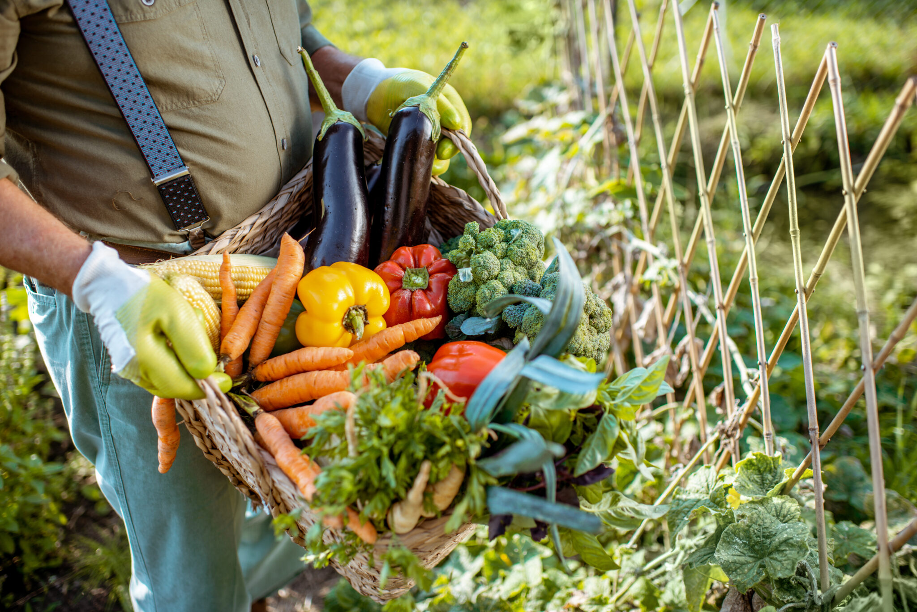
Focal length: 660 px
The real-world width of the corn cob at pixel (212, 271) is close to 0.052 m.
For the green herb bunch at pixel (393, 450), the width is 0.143 m.
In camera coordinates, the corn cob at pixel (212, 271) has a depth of 0.723 m.
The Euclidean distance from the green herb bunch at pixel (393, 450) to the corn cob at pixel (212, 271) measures 0.330 m.
